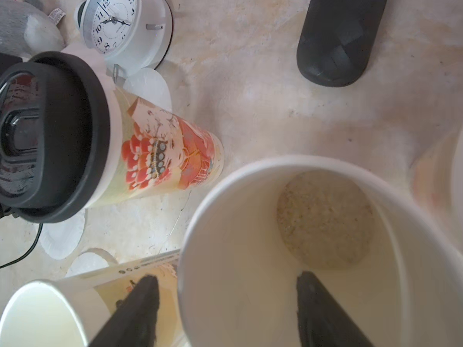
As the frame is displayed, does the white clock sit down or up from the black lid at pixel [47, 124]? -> up
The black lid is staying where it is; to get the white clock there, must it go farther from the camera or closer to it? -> closer
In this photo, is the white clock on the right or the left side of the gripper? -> left
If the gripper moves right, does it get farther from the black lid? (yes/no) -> yes
